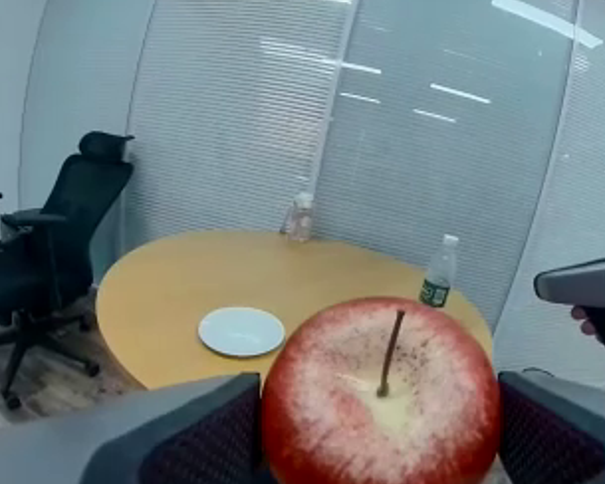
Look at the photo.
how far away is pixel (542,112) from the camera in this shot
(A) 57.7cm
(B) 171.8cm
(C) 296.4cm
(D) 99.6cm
D
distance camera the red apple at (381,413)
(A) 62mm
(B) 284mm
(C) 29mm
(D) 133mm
A
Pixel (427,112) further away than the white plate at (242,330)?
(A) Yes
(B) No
A
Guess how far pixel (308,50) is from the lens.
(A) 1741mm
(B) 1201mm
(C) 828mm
B
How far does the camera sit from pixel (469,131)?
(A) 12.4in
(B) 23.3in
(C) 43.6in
C
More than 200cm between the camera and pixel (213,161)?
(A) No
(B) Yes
A
